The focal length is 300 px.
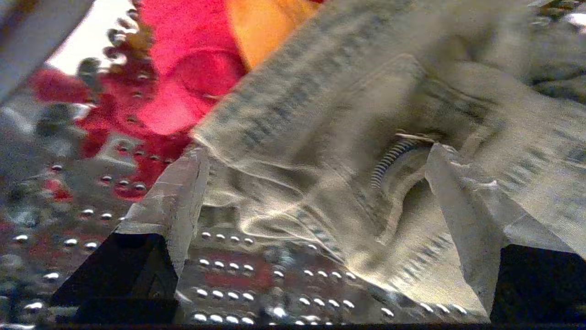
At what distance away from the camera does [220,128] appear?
152 millimetres

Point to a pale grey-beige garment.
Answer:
(347, 138)

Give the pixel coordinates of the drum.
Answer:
[257,284]

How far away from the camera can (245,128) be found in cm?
15.4
